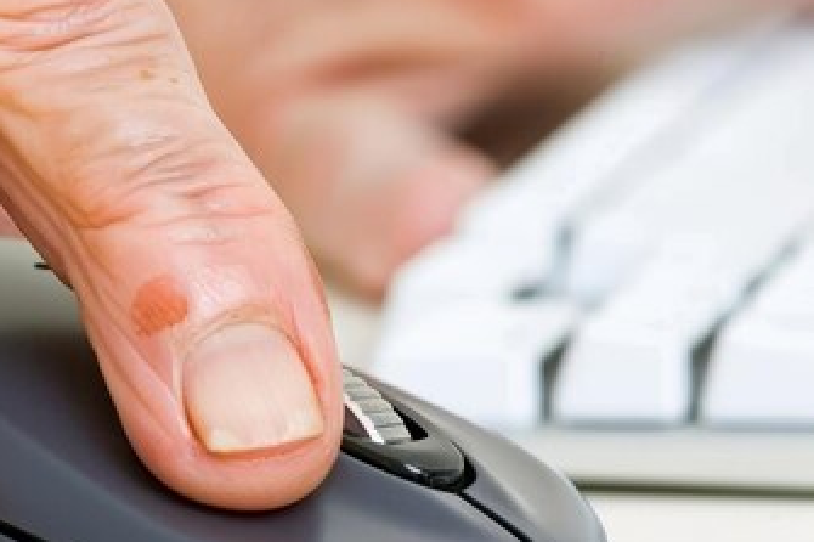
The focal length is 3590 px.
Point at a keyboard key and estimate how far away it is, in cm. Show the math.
Position in the image: (479, 358)
Endpoints: (375, 368), (557, 348)
Size in the image = √((557 - 375)² + (368 - 348)²) = 183 px
True size ≈ 2.0 cm
Distance = focal length · true size / size in the image = 3590 · 2.0 / 183 = 39.2 cm
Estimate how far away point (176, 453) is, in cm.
28.0
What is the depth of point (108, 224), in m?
0.293
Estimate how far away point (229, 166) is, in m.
0.297
